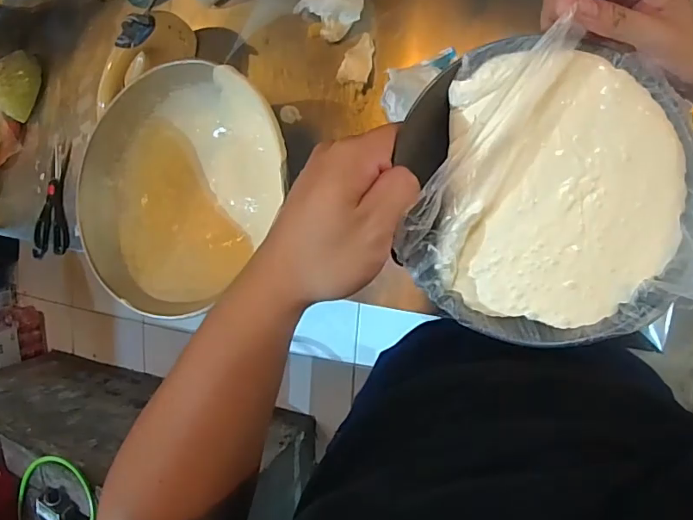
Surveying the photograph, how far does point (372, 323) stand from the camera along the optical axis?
1.469 m

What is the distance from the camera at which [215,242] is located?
0.737m

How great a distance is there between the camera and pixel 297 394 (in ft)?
5.177

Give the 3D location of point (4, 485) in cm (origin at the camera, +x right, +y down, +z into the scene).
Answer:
(-103.0, 59.5, 119.5)

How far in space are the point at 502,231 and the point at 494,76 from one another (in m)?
0.102

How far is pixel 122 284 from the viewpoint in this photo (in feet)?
2.234

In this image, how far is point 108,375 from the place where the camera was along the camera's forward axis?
1801mm

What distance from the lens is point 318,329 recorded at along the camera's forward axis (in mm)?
1516

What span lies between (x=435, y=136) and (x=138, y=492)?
31.9 centimetres

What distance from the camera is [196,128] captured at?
2.334 ft

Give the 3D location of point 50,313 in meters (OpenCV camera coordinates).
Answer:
(-1.267, 0.193, 1.983)

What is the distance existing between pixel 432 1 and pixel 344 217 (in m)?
0.516

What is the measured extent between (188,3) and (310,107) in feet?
0.959

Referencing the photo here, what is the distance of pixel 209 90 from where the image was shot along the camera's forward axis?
67.0cm

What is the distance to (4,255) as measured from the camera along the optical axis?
6.202ft

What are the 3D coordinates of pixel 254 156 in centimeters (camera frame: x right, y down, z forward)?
(-12.8, -14.0, 70.9)
